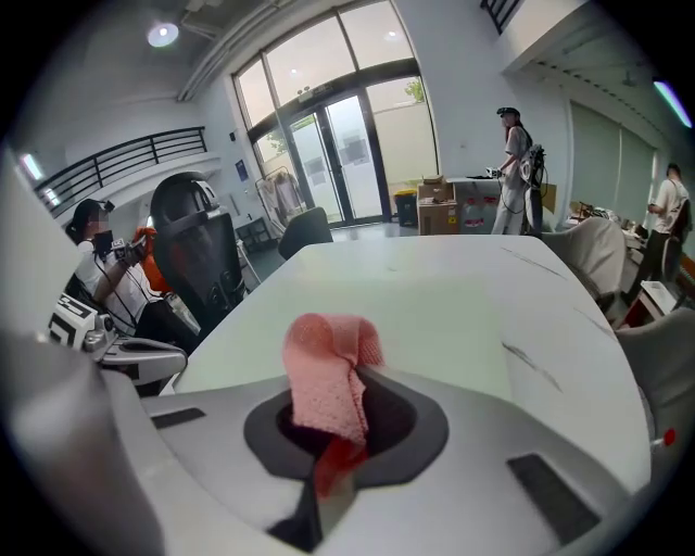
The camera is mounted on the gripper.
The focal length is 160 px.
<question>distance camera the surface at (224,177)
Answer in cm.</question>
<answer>308 cm.</answer>
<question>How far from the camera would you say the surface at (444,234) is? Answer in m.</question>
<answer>1.91 m.</answer>
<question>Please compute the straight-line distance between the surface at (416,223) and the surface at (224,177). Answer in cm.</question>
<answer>462 cm.</answer>
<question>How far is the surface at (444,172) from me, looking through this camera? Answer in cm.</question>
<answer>203 cm.</answer>
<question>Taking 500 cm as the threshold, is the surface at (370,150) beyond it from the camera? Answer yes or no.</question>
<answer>No.</answer>
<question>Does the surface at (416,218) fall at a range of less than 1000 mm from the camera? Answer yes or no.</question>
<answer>No.</answer>
